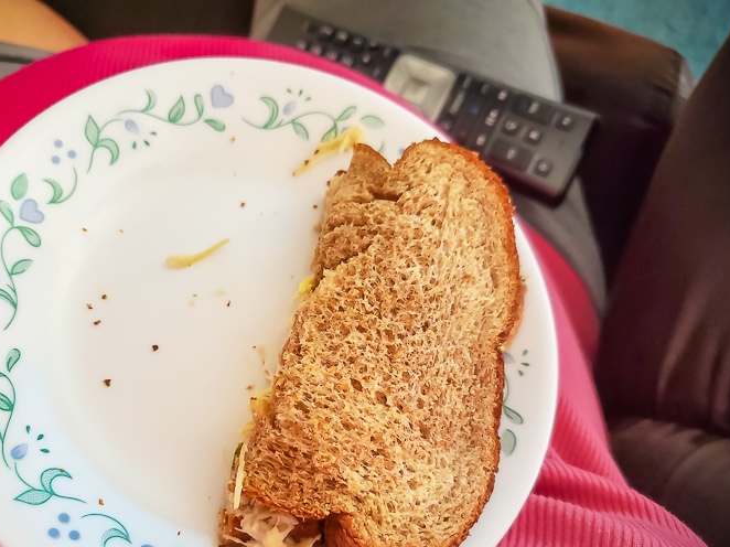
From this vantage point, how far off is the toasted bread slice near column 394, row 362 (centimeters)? 24.5 cm.
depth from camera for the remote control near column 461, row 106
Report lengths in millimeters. 333 mm.
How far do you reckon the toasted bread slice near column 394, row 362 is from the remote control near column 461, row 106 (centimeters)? 15.2 cm.
